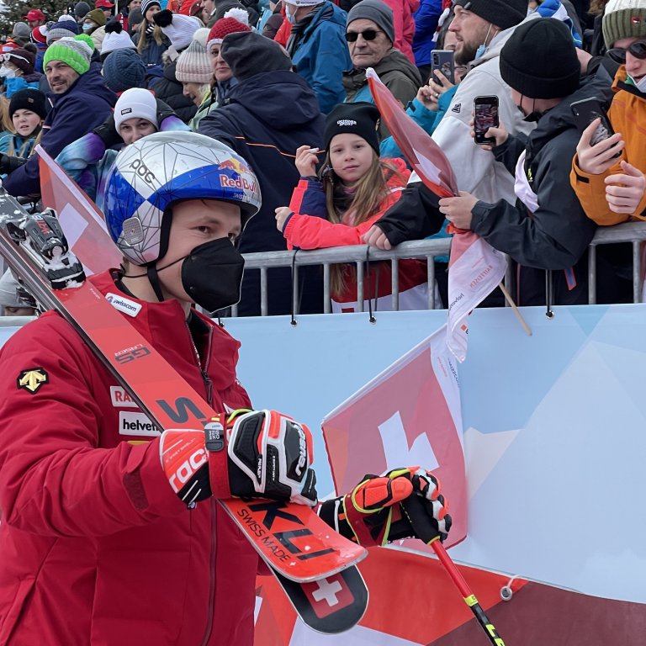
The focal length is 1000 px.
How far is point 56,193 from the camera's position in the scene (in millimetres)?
5367

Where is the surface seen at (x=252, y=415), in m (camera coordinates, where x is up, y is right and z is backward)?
(-0.19, -0.15, -2.11)

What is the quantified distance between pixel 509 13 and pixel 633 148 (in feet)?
5.03

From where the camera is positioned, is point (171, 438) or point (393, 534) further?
point (393, 534)

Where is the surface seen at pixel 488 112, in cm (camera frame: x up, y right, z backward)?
(88, 69, -420)

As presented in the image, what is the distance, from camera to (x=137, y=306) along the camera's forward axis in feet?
8.83

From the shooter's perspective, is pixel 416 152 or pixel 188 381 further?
pixel 416 152

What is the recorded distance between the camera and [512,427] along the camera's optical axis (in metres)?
3.98

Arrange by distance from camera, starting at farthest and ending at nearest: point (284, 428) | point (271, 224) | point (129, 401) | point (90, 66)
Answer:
point (90, 66)
point (271, 224)
point (129, 401)
point (284, 428)

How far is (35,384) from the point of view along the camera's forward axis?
2.32 metres

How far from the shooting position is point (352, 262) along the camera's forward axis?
15.5 feet

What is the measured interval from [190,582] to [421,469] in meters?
0.67

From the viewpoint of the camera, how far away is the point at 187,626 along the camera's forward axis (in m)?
2.54

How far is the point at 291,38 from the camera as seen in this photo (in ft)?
24.9

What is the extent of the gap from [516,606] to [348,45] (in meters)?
4.07

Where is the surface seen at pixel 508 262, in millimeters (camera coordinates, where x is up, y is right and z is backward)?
(249, 757, -4102)

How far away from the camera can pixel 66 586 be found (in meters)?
2.43

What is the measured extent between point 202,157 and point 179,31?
27.2ft

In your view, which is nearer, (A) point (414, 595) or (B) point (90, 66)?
(A) point (414, 595)

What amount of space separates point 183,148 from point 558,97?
6.35 feet

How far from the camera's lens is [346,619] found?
2062mm

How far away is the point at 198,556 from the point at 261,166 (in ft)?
11.2

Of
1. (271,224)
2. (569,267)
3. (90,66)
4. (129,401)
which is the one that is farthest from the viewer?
(90,66)
